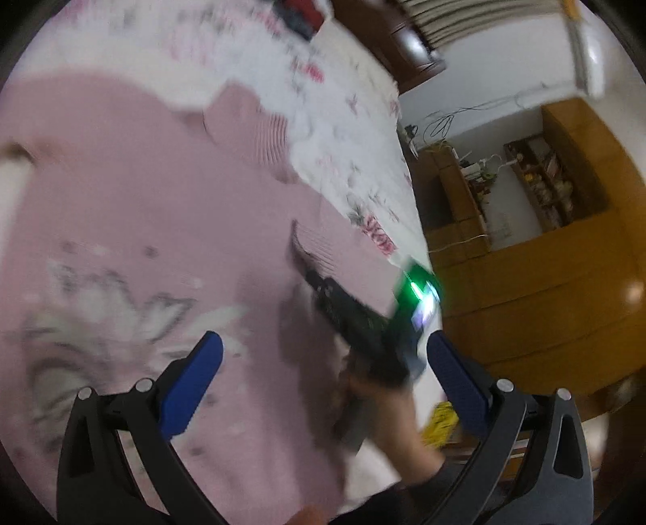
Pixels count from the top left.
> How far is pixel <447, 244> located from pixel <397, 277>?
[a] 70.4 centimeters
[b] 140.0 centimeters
[b] 140.0 centimeters
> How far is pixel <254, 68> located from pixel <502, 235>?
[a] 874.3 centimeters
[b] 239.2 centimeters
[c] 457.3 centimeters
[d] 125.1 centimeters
[b] 239.2 centimeters
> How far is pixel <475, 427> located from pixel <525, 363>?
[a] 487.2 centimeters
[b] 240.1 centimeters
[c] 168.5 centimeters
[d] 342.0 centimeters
[c] 168.5 centimeters
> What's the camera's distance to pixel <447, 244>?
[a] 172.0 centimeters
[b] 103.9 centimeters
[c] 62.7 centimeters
[a] 172.0 centimeters
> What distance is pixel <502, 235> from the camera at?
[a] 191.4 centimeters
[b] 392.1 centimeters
[a] 191.4 centimeters
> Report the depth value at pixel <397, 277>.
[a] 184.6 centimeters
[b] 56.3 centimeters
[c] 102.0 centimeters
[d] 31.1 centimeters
[b] 56.3 centimeters
